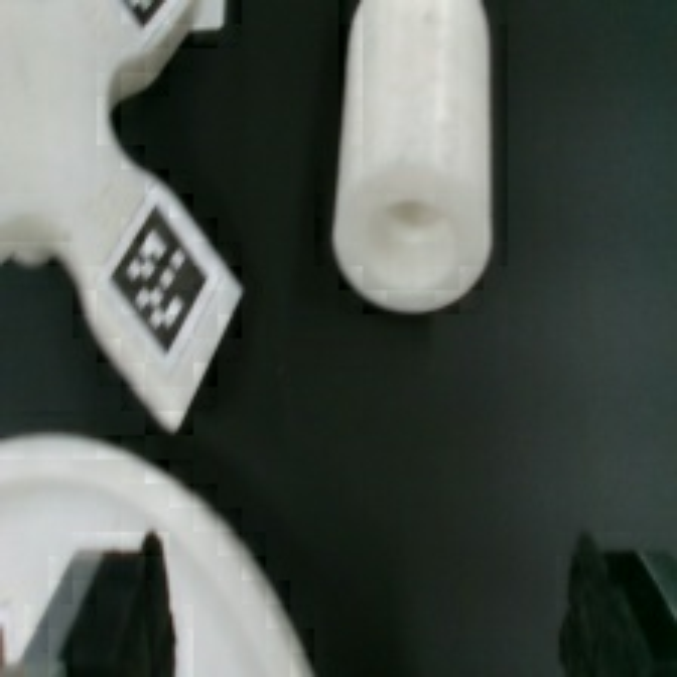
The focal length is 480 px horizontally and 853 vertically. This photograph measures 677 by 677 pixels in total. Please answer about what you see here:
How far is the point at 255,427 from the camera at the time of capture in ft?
0.509

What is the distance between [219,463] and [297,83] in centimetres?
8.2

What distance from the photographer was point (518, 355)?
0.504ft

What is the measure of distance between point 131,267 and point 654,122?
0.567 ft

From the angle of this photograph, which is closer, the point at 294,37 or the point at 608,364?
the point at 608,364

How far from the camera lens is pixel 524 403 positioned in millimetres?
151

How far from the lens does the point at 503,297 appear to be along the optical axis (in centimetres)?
15.7

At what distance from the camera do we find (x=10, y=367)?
0.164 m

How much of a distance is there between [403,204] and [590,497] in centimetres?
7.6

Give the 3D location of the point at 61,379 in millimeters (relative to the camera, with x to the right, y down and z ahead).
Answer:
(-95, 9, 162)

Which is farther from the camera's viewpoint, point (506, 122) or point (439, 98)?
point (506, 122)

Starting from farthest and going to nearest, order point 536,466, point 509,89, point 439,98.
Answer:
1. point 509,89
2. point 536,466
3. point 439,98

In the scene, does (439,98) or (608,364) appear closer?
(439,98)

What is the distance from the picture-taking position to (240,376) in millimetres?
158

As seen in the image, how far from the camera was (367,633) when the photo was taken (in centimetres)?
14.3

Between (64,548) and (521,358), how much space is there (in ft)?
0.479

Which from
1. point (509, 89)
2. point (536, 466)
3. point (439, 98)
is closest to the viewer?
point (439, 98)

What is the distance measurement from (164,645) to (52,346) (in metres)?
0.109

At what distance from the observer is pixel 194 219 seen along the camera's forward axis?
16.9cm

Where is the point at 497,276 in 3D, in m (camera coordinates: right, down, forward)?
(0.051, -0.011, 0.159)

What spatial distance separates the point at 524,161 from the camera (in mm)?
165

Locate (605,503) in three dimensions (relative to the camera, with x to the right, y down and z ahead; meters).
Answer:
(0.079, 0.029, 0.144)

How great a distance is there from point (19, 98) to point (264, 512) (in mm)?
97
